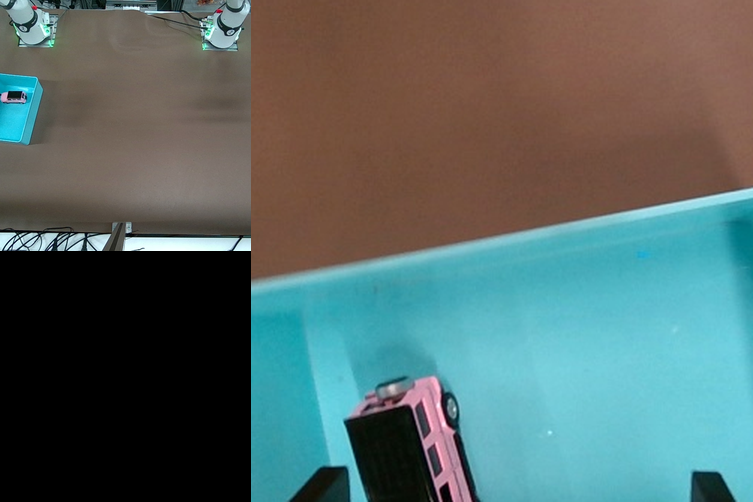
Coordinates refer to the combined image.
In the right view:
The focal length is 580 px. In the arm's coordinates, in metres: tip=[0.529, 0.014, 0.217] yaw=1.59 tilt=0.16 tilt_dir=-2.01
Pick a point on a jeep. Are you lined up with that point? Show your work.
Jeep: pixel (425, 480)
Spot straight below the gripper: (583, 362)
Offset right in the picture: about -0.080 m
Offset up in the picture: about -0.055 m
Picture right, in the arm's axes = (cos(yaw), sin(yaw)) = (cos(1.59), sin(1.59)) = (-0.019, 1.000)
Picture up, in the arm's axes = (-sin(yaw), cos(yaw)) = (-1.000, -0.019)
Move = offset right * picture right + offset up * picture up = -0.080 * (-0.019, 1.000) + (-0.055) * (-1.000, -0.019) = (0.057, -0.079) m
New position = tip + move = (0.529, 0.014) + (0.057, -0.079) = (0.586, -0.065) m
Distance to move = sqrt(0.057^2 + (-0.079)^2) = 0.097 m
Lined up (within 0.02 m)? 0.097 >= 0.02, so no
